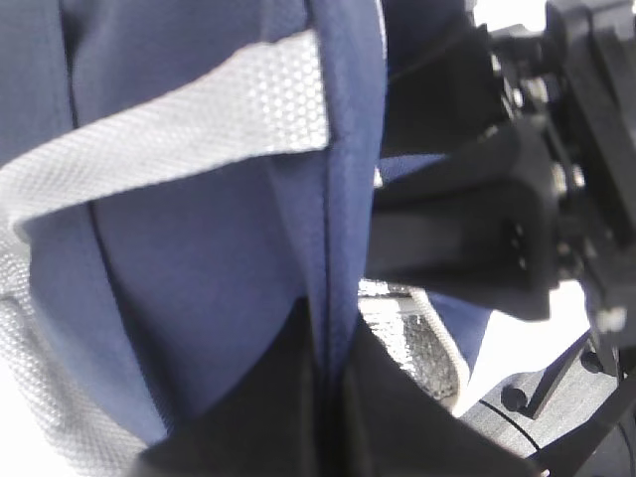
Can you tell how far the spot at <148, 268> is from the camera? (in cm) Answer in JSON.
Answer:
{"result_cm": 12.9}
How far away does the spot at <478, 419> sit from the point where this was shot? (in cm) Answer in JSON.
Answer:
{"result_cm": 130.5}
Under 5.6 centimeters from the camera, the spot at <114, 277>? Answer in JSON.
Answer:
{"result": false}
What's nearer the camera in this picture, the spot at <275, 445> or the spot at <142, 243>? Answer in JSON.
Answer:
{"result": "spot at <275, 445>"}
How far does the camera sit from the spot at <596, 431>? (in cm) Answer in JSON.
Answer:
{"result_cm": 54.5}
Report the point-to-point distance between the spot at <294, 325> and the spot at <114, 277>. (in cm) Answer in JSON.
Answer:
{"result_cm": 5.9}
Judging from the image, how far is the spot at <148, 268> from the spot at <142, 243>? (in cm) Answer in JSON.
Answer:
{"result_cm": 0.7}
